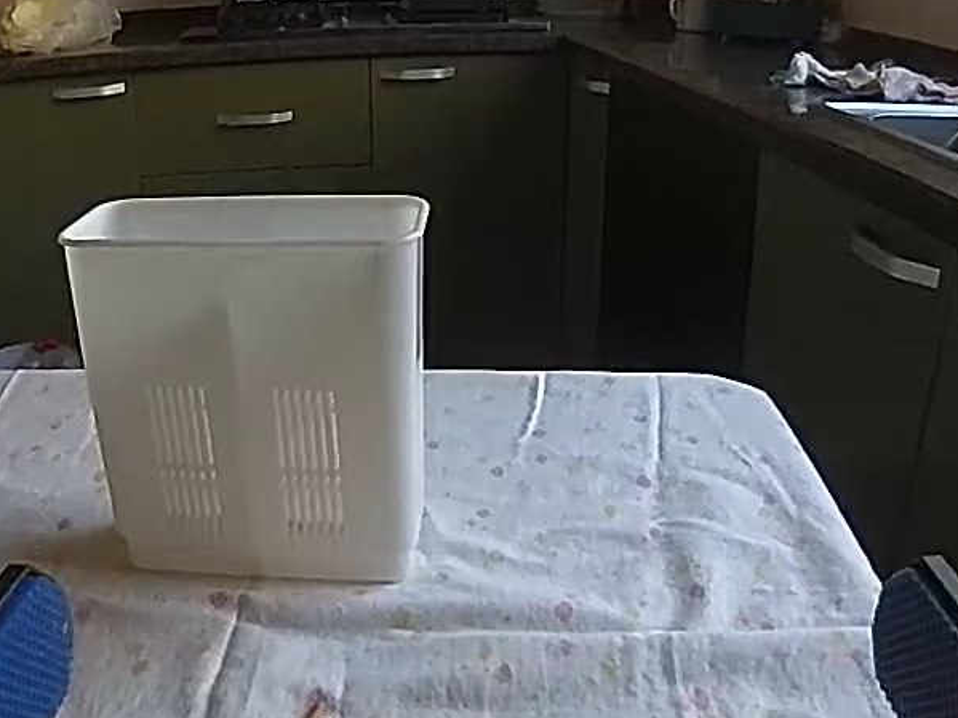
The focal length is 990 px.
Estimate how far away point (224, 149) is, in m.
1.912
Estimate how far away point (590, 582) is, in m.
0.418
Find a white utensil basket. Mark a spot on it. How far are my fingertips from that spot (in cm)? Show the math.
Where the fingertips would meet: pixel (470, 579), depth ~ 12.9 cm
White utensil basket: pixel (251, 338), depth ~ 37.4 cm
Forward = object depth - fingertip depth = 37.4 - 12.9 = 24.5 cm
Right of the fingertips ~ -8.2 cm
Down from the fingertips ~ -2.5 cm
Total distance = sqrt(forward**2 + right**2 + down**2) = sqrt(24.5**2 + (-8.2)**2 + (-2.5)**2) = 26.0 cm
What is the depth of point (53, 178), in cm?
187.4
